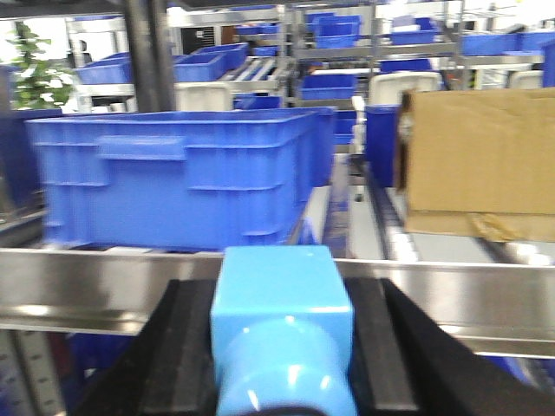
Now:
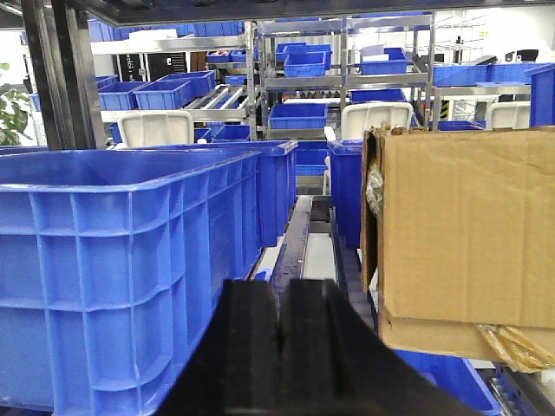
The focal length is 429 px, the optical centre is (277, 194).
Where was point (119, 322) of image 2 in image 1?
[260, 198]
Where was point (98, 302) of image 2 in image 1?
[250, 186]
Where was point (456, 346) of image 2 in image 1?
[453, 228]
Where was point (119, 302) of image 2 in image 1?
[260, 186]
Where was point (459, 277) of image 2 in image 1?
[458, 183]
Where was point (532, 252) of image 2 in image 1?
[504, 165]
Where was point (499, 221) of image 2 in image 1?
[485, 146]
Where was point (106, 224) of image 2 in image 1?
[256, 141]
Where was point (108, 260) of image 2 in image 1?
[256, 161]
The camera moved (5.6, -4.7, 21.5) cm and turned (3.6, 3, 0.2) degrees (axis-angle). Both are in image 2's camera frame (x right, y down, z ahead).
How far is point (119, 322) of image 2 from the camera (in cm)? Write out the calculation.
In image 1: (260, 198)
Lens distortion: small
Corrected for the turn = (260, 198) rotated by (-3.6, -3, -0.2) degrees = (237, 225)
Parallax in x = 237 − 119 = 118 px
Pixels from centre = 237 − 277 = -40 px
Depth = (focal length × move right − pixels from centre × move ahead) / parallax = (429 × 5.6 − (-40) × 21.5) / 118 = (2402.4 − (-860)) / 118 = 3262.4 / 118 = 27.6 cm
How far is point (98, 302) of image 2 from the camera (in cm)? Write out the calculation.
In image 1: (250, 186)
Lens distortion: small
Corrected for the turn = (250, 186) rotated by (-3.6, -3, -0.2) degrees = (227, 213)
Parallax in x = 227 − 98 = 129 px
Pixels from centre = 227 − 277 = -50 px
Depth = (focal length × move right − pixels from centre × move ahead) / parallax = (429 × 5.6 − (-50) × 21.5) / 129 = (2402.4 − (-1075)) / 129 = 3477.4 / 129 = 27.0 cm
